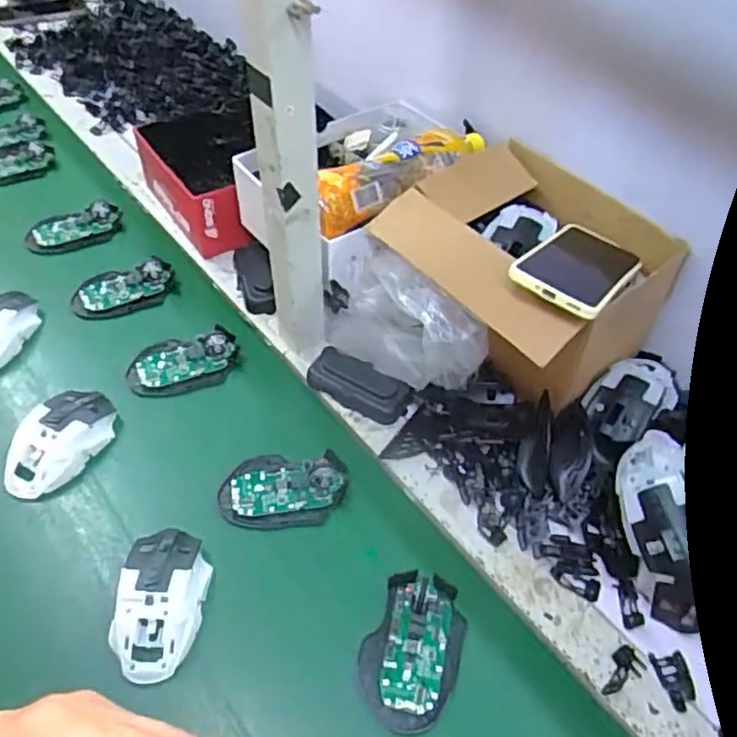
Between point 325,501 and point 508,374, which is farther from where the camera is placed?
point 508,374

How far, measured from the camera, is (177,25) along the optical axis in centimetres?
111.3

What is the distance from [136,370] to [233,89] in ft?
1.81

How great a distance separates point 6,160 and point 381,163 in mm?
583

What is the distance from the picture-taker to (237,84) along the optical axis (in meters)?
1.02

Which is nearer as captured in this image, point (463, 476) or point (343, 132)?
point (463, 476)

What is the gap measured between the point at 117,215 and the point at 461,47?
0.47 m

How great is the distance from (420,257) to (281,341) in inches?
7.99

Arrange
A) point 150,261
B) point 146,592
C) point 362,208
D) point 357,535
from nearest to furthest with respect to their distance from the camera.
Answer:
point 146,592 → point 357,535 → point 362,208 → point 150,261

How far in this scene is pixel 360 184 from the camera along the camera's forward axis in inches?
25.12

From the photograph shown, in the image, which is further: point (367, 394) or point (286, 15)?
point (367, 394)

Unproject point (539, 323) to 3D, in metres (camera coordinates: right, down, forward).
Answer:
(0.140, -0.037, 0.537)

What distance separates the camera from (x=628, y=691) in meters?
0.50

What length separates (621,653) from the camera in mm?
507

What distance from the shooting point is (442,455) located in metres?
0.62

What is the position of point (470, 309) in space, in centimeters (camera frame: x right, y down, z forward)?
(8.7, -5.0, 56.4)

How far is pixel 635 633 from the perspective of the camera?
0.53m

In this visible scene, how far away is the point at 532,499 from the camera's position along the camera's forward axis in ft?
1.95

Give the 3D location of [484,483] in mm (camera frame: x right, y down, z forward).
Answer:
(106, 105, 600)

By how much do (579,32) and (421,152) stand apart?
176 millimetres

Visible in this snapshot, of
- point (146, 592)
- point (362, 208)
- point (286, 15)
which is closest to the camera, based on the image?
point (286, 15)

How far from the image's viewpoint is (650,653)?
51.8 centimetres

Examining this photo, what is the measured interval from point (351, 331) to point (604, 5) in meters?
0.37
